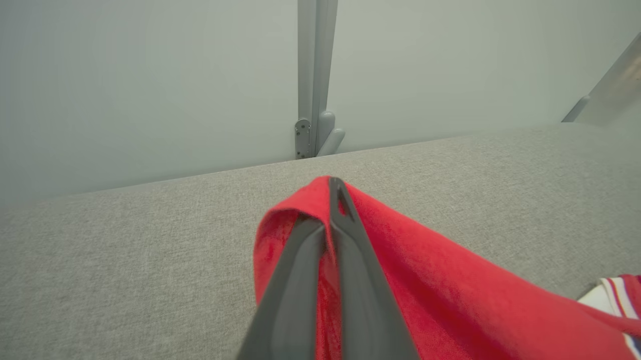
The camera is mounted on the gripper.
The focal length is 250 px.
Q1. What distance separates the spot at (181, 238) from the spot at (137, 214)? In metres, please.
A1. I'd say 0.050 metres.

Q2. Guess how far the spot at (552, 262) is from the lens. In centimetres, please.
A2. It's about 19.0 centimetres away.

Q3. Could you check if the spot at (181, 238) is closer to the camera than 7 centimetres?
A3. no

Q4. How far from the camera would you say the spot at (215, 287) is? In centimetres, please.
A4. Somewhere near 15.6 centimetres.

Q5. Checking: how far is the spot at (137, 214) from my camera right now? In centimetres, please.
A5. Depth: 19.5 centimetres.

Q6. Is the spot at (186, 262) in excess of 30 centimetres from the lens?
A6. no

